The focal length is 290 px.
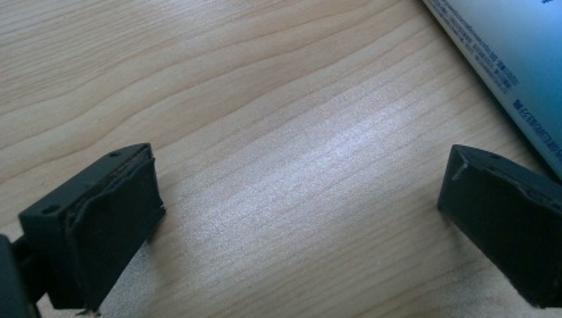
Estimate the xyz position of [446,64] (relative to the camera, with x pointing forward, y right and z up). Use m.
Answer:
(0.124, 0.072, 0.041)

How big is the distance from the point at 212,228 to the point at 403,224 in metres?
0.065

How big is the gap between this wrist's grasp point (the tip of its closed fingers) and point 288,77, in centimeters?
3.7

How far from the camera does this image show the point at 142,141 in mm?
108

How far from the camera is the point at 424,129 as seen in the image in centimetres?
11.2

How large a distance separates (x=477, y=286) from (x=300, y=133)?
7.8 cm

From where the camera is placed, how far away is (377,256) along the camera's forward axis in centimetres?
9.4

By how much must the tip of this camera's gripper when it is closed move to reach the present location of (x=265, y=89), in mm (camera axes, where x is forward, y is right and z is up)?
(5, -16, 30)

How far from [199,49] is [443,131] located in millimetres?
106

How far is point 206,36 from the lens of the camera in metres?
0.127

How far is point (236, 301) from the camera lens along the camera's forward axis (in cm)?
8.9

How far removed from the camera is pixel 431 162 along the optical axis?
0.107m

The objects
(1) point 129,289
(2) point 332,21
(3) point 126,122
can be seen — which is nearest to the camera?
(1) point 129,289

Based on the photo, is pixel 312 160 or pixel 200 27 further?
pixel 200 27

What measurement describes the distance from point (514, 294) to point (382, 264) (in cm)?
4.2

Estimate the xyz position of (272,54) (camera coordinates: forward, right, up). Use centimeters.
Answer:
(12.4, -0.4, 4.5)

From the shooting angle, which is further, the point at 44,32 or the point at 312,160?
the point at 44,32

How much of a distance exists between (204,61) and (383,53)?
0.077m

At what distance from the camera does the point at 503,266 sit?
2.49 inches

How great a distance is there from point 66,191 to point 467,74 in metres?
0.146

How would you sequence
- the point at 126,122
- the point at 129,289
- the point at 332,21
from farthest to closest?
the point at 332,21, the point at 126,122, the point at 129,289

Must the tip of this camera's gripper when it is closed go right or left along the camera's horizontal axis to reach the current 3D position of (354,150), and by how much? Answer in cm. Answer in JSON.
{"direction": "right", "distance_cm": 1.8}

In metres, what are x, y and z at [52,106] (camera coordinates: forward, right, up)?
(0.112, -0.090, 0.021)

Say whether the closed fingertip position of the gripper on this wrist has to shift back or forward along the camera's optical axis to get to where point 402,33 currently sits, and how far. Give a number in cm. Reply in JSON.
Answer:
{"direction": "forward", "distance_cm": 1.8}

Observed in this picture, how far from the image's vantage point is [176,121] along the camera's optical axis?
0.111 metres

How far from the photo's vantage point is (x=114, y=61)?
12.1cm
